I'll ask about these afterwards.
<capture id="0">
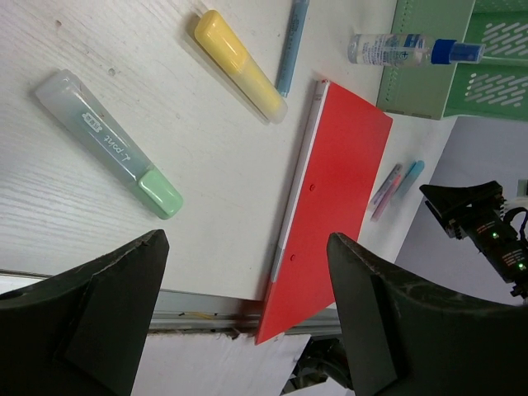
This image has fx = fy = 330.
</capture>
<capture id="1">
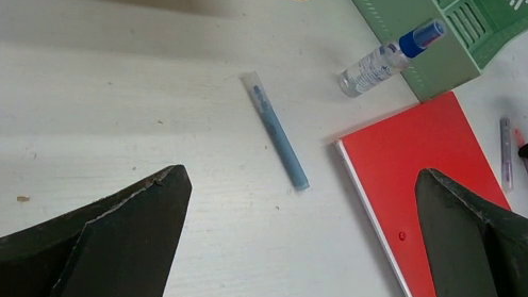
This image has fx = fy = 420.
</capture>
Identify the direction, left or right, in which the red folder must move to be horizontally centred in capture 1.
Left

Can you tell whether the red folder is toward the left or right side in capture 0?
Right

